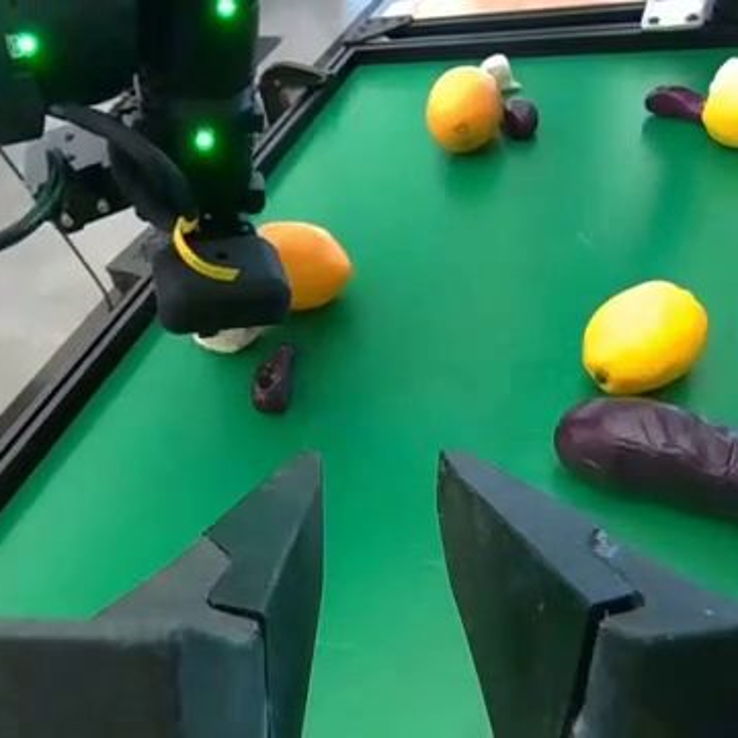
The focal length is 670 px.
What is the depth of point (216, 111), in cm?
30.1
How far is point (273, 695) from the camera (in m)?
0.063
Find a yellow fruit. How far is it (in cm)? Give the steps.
Position in the image: (644, 339)
Opposite edges: (585, 367), (704, 307)
Size in the image = sqrt((704 - 585)**2 + (367 - 307)**2) = 133 px
Real size ~ 6.5 cm
Distance from the camera = focal length * real size / size in the image = 670 * 6.5 / 133 = 32.7 cm
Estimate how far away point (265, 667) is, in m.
0.059
